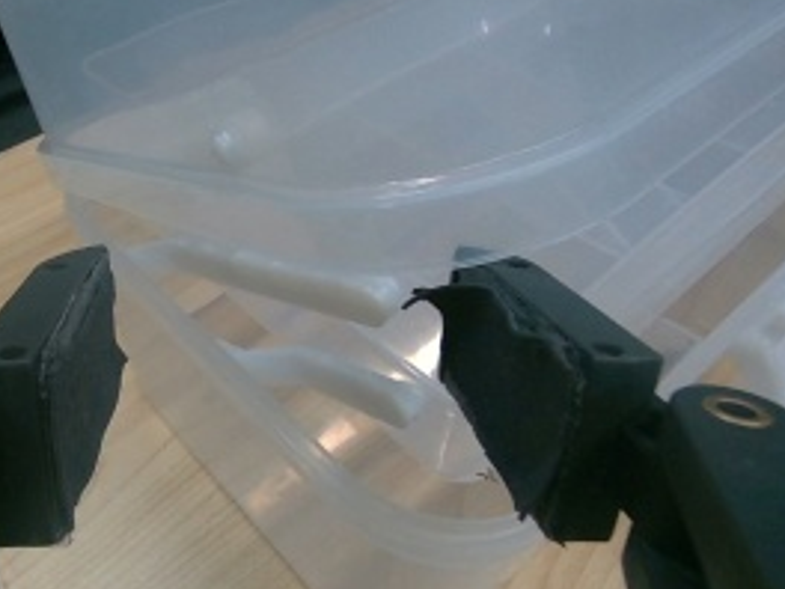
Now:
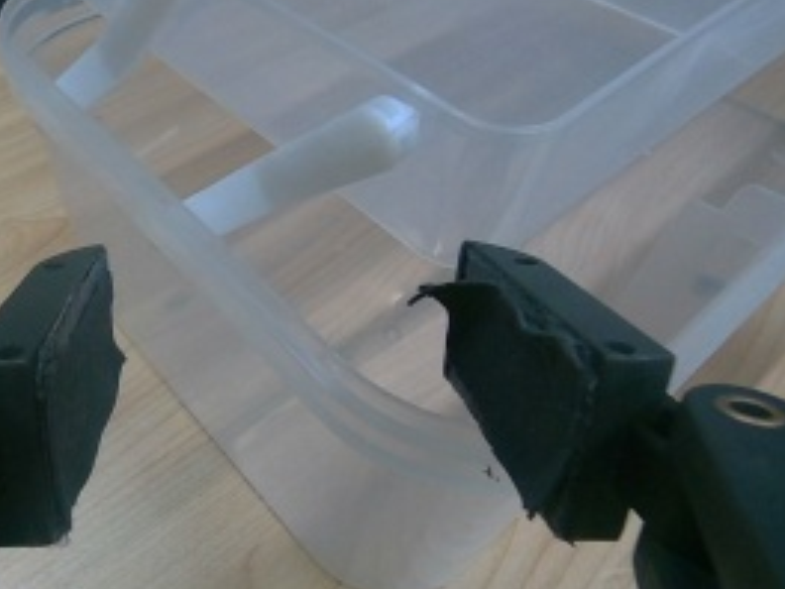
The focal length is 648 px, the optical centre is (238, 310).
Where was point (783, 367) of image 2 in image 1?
hidden
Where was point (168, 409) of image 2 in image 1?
[208, 490]
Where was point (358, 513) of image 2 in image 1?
[370, 582]
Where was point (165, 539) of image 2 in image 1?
out of view
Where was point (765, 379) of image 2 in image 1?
hidden
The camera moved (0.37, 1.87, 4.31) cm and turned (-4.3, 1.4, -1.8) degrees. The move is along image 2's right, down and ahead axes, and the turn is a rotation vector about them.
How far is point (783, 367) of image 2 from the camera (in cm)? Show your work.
In image 1: hidden, so can't triangulate
Depth by eye: about 22.4 cm
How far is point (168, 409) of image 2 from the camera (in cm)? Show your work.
In image 1: (208, 490)
Lens distortion: small
Corrected for the turn = (208, 490) rotated by (4.3, -1.4, 1.8) degrees = (188, 438)
Parallax in y = 438 - 409 = 29 px
Pixels from centre = 438 - 310 = 128 px
Depth = (focal length * move down - pixels from centre * move ahead) / parallax = (648 * 1.87 - 128 * 4.31) / 29 = (1211.76 - 551.68) / 29 = 660.08 / 29 = 22.8 cm
